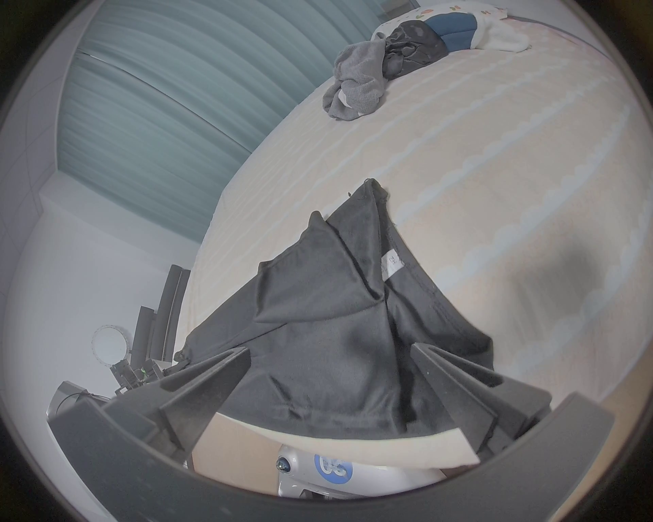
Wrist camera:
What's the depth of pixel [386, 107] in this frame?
About 0.8 ft from the camera.
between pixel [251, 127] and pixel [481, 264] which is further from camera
I'd go with pixel [251, 127].
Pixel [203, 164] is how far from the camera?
About 4.5 ft.
